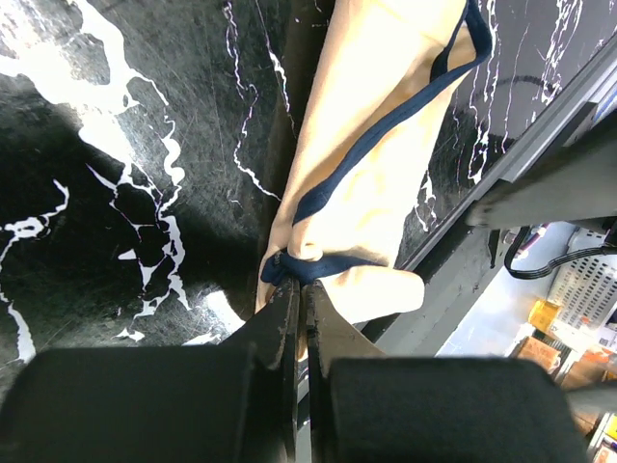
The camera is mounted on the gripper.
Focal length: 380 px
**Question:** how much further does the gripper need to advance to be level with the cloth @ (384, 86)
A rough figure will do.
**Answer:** ~4 cm.

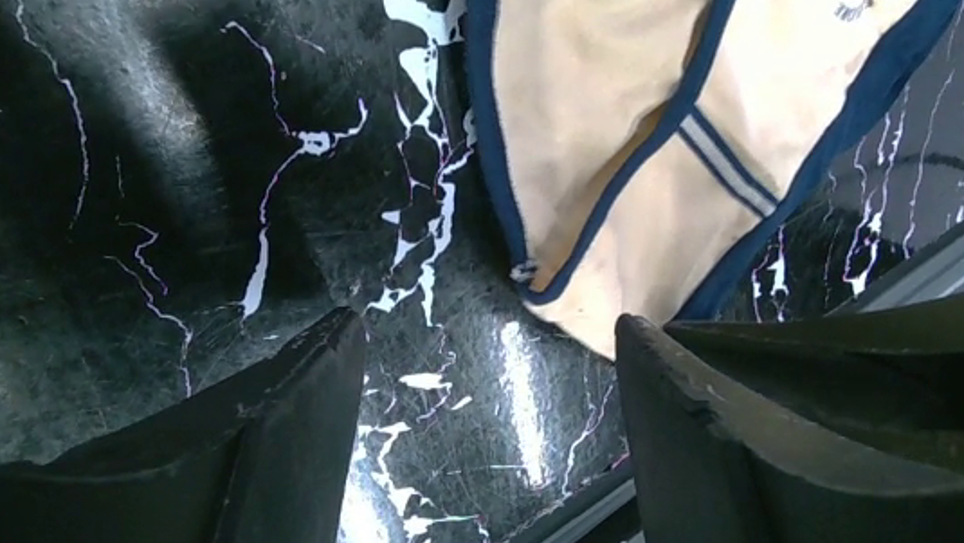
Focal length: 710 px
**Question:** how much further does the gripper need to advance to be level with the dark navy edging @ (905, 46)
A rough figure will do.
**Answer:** ~13 cm.

